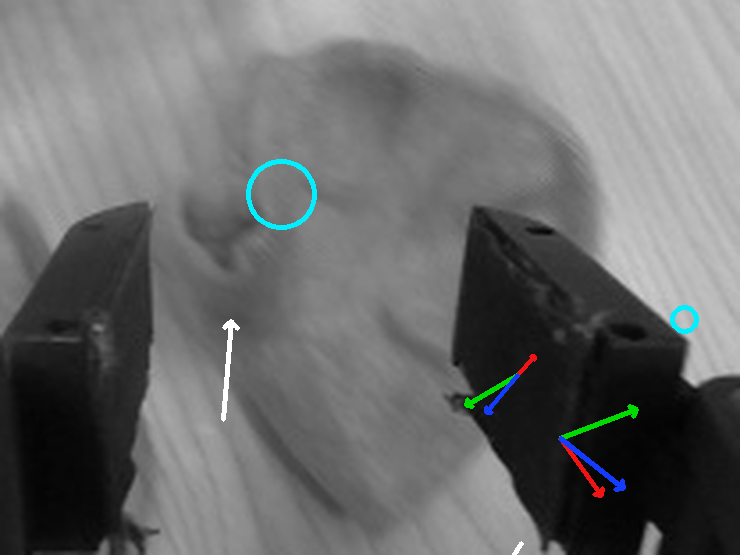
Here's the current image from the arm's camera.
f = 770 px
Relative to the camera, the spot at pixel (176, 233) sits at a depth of 15 cm.
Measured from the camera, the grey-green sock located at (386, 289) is 15 cm away.
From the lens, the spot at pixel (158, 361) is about 15 cm away.
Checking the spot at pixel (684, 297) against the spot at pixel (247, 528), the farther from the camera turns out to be the spot at pixel (684, 297).
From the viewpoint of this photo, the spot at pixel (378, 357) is 15 cm away.
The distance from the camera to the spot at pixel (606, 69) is 18 cm.
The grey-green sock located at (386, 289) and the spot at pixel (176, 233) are 4 cm apart.
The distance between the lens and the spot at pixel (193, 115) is 15 cm.
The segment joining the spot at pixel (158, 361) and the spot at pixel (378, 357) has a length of 4 cm.
